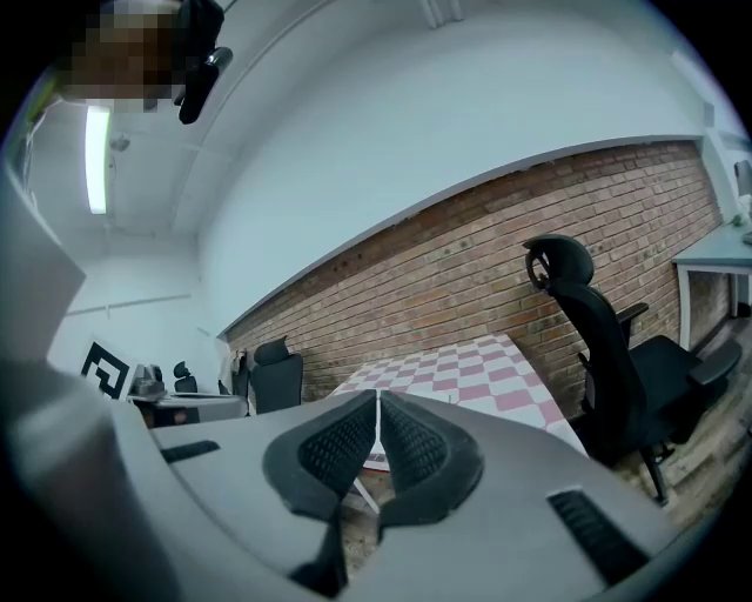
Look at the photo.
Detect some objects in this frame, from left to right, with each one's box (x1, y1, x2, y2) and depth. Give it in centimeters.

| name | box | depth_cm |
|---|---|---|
| black office chair | [250, 337, 303, 414] | 105.4 |
| pink checkered tablecloth | [333, 335, 585, 454] | 47.4 |

